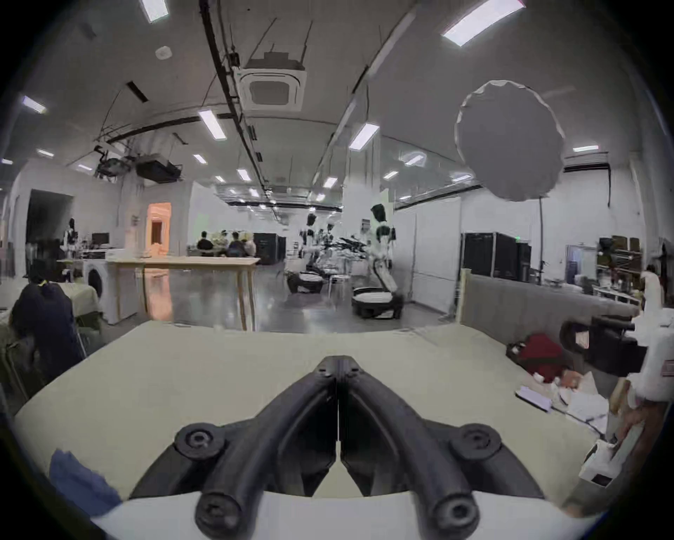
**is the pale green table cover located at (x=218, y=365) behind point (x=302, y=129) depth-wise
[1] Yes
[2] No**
2

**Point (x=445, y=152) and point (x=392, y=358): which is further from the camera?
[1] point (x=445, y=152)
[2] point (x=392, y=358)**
1

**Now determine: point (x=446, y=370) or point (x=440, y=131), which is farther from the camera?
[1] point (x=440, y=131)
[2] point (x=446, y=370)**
1

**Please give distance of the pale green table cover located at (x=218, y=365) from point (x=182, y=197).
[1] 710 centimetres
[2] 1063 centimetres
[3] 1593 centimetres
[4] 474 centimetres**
1

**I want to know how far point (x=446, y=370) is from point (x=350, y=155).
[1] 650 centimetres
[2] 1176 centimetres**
1

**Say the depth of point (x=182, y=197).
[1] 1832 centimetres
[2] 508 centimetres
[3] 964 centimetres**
2

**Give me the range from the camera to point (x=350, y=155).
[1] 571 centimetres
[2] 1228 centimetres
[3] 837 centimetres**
1

